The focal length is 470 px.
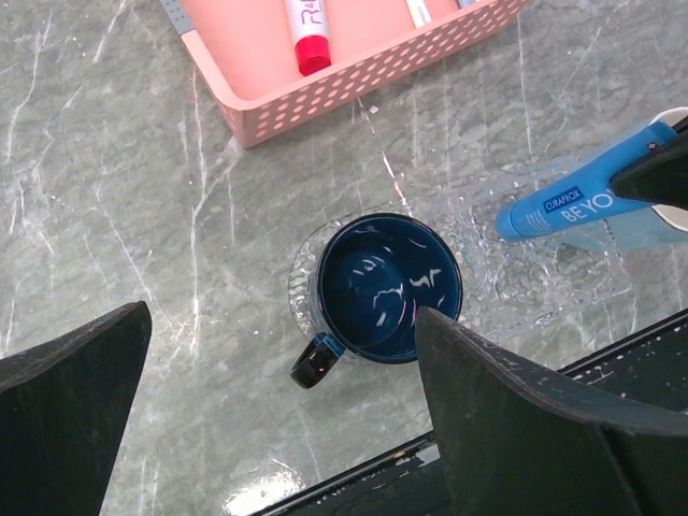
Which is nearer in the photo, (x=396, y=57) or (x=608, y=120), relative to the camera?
(x=396, y=57)

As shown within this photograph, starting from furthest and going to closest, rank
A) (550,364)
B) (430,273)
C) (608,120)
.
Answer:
(608,120)
(550,364)
(430,273)

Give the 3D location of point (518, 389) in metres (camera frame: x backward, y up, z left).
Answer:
(-0.085, -0.023, -0.031)

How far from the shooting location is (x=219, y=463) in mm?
319

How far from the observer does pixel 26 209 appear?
12.64 inches

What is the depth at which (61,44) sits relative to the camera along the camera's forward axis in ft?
1.146

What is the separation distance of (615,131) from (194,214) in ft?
1.253

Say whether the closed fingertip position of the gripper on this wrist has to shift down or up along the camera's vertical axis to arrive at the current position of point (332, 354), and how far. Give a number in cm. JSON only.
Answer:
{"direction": "down", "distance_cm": 3.7}

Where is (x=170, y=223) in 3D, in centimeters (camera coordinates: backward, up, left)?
(-34.2, 2.7, 13.2)

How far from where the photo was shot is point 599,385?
1.287 feet

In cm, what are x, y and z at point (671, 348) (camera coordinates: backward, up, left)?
(-41.2, -7.6, -27.2)

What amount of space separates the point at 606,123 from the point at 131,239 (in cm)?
42.6

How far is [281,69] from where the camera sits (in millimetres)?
383

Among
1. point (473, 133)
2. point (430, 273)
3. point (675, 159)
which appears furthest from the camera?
point (473, 133)

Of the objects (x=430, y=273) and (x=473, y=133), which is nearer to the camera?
(x=430, y=273)

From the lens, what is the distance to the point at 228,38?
1.241 feet

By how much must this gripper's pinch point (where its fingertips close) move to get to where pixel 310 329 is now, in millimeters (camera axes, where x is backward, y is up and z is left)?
(-203, -36, 6)

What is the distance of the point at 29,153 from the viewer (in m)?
0.329

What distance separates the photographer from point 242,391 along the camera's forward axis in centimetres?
33.1

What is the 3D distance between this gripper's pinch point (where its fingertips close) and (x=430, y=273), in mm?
176

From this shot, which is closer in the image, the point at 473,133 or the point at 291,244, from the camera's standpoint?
the point at 291,244

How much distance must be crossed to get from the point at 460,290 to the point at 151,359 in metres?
0.218

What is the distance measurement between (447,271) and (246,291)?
0.148 meters

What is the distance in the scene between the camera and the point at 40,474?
0.270ft

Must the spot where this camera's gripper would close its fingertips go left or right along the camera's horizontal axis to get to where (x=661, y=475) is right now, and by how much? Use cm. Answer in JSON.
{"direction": "right", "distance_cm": 5.6}

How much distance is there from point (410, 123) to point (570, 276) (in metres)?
0.186

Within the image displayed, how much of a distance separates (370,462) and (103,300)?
22.8 cm
